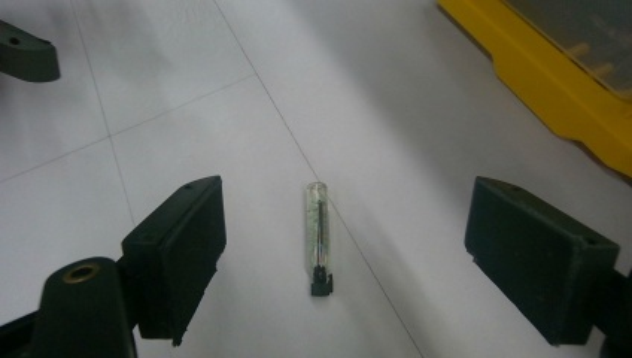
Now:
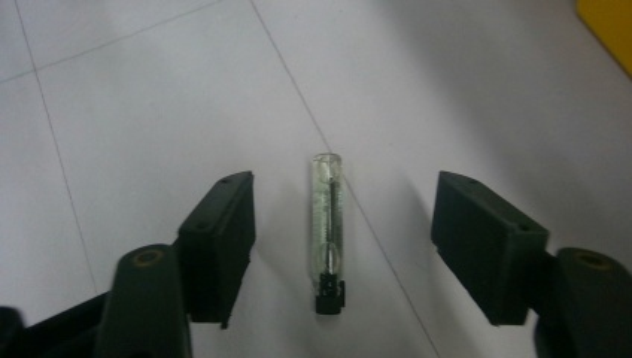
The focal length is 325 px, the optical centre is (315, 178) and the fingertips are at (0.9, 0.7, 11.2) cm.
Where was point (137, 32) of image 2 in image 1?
[181, 105]
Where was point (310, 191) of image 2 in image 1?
[305, 211]
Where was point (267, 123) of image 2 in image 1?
[273, 164]
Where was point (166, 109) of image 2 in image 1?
[200, 159]
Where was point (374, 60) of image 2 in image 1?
[350, 115]
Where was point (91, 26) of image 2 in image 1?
[149, 103]
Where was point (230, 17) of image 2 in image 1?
[245, 91]
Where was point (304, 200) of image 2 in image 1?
[301, 217]
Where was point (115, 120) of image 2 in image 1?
[165, 167]
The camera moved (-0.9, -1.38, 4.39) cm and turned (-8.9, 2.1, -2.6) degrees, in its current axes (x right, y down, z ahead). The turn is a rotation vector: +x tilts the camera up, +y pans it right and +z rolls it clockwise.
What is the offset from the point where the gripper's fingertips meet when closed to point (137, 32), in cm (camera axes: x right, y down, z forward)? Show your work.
Match in image 1: (181, 105)
Lens distortion: small
Corrected for the turn = (181, 105) rotated by (8.9, -2.1, 2.6) degrees = (164, 41)
Disparity in x = 164 - 137 = 27 px
Pixels from centre = 164 - 315 = -151 px
Depth = (focal length · move right - pixels from centre · move ahead) / disparity = (325 · (-0.9) - (-151) · 4.39) / 27 = (-292.5 - (-662.89)) / 27 = 370.39 / 27 = 13.7 cm
Right of the camera = (x - centre x) · depth / focal length = (137 - 315) · 13.7 / 325 = -7.5 cm
Down from the camera = (y - centre y) · depth / focal length = (32 - 178) · 13.7 / 325 = -6.2 cm
From the fingertips = (right, down, depth) - fingertips = (-7.5, -6.2, 13.7) - (0.9, 0.7, 11.2) = (-8.4, -6.9, 2.5) cm
Between the fingers? no
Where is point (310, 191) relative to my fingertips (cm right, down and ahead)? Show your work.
Match in image 1: (305, 211)
Lens distortion: small
Corrected for the turn = (305, 211) rotated by (8.9, -2.1, 2.6) degrees = (293, 160)
Disparity in y = 160 - 191 = -31 px
Pixels from centre = 160 - 178 = -18 px
Depth = (focal length · move down - pixels from centre · move ahead) / disparity = (325 · (-1.38) - (-18) · 4.39) / (-31) = (-448.5 - (-79.02)) / (-31) = -369.48 / (-31) = 11.9 cm
Right of the camera = (x - centre x) · depth / focal length = (310 - 315) · 11.9 / 325 = -0.2 cm
Down from the camera = (y - centre y) · depth / focal length = (191 - 178) · 11.9 / 325 = 0.5 cm
From the fingertips = (right, down, depth) - fingertips = (-0.2, 0.5, 11.9) - (0.9, 0.7, 11.2) = (-1.1, -0.2, 0.7) cm
Between the fingers? maybe
